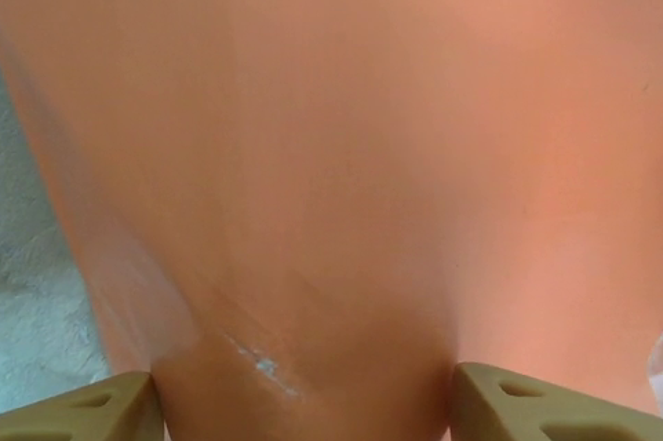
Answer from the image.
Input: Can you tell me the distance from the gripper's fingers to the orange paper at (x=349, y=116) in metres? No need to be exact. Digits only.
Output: 0.05
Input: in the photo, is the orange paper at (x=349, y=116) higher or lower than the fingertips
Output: higher
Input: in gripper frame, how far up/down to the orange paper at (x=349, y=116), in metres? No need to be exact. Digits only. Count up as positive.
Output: 0.04
